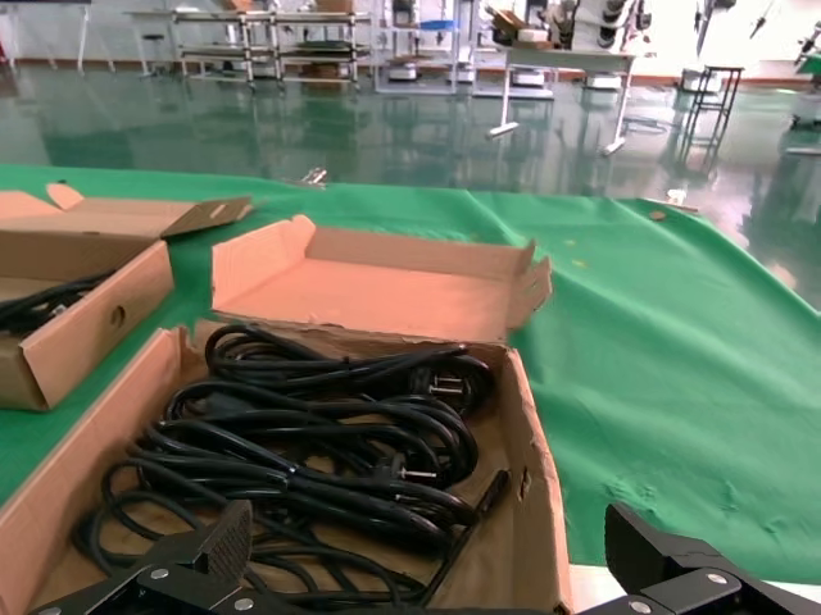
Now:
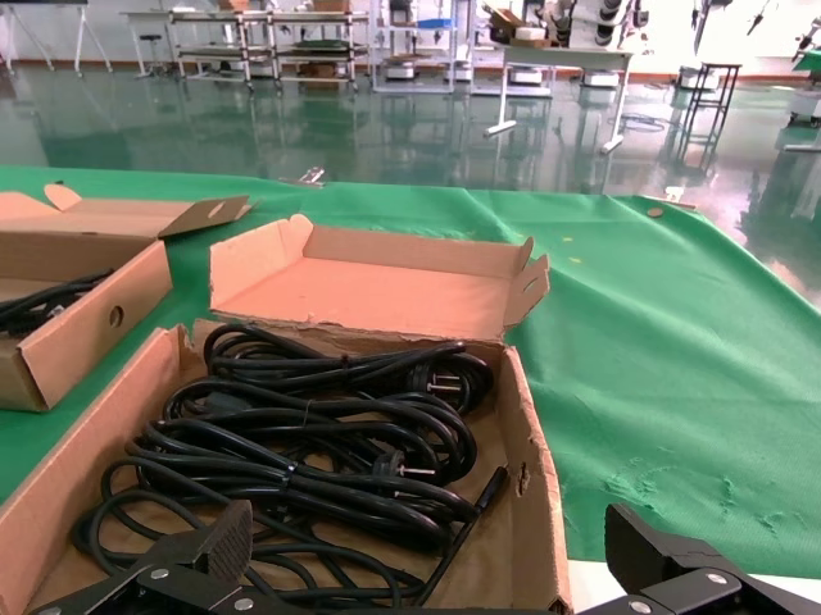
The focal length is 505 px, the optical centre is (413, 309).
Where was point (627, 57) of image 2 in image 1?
[630, 59]
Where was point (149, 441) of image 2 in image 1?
[150, 442]
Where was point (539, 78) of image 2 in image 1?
[541, 80]
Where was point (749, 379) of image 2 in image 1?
[751, 384]
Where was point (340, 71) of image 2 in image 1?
[342, 71]
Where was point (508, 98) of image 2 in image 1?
[510, 99]
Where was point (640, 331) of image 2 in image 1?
[642, 334]
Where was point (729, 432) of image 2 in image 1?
[731, 436]
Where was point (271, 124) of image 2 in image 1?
[273, 125]
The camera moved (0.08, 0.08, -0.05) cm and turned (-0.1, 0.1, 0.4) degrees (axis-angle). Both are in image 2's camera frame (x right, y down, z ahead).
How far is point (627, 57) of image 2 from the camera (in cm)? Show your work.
Match in image 1: (630, 59)
Lens distortion: small
Without the rotation = (630, 59) rotated by (0.1, -0.1, -0.4) degrees = (627, 57)
Shift in x = 627 - 627 = 0 px, too small to triangulate
Estimated depth: about 264.2 cm
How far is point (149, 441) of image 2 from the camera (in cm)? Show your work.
Match in image 1: (150, 442)
Lens distortion: small
Without the rotation = (150, 442) rotated by (0.1, -0.1, -0.4) degrees = (150, 443)
Shift in y = 443 - 441 = 2 px, too small to triangulate
Estimated depth: about 28.8 cm
